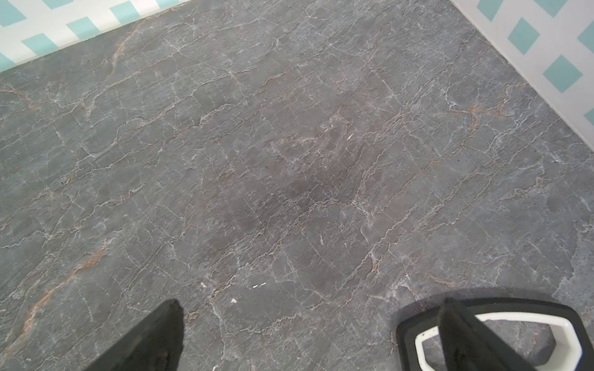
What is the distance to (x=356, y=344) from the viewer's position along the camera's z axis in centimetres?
21.0

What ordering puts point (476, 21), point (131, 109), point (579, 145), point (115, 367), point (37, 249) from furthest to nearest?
point (476, 21), point (131, 109), point (37, 249), point (579, 145), point (115, 367)

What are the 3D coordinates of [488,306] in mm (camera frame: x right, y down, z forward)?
(140, 82, 194)

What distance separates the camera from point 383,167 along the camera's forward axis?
0.252m

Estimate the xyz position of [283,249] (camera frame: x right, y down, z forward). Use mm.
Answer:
(-11, 51, 239)

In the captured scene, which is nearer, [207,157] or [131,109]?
[207,157]

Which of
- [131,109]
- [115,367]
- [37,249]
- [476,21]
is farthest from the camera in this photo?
[476,21]

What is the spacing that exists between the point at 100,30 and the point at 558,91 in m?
0.590

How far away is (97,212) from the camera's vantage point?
0.892 ft

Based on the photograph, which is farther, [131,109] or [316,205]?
[131,109]

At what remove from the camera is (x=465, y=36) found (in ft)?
0.948

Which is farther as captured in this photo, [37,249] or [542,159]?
[37,249]

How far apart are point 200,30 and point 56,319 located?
1.041ft

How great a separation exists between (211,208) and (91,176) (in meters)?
0.137

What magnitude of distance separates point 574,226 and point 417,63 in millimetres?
201

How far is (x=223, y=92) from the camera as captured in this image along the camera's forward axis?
302mm

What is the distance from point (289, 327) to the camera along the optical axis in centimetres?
21.9

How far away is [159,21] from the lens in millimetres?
352

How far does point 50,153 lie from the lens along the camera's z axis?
0.989ft

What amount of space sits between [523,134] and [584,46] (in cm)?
10.6

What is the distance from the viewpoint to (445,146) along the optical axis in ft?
0.821

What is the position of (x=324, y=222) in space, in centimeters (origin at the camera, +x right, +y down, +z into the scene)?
(2.6, 3.0, 24.2)

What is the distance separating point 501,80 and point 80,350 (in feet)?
1.489
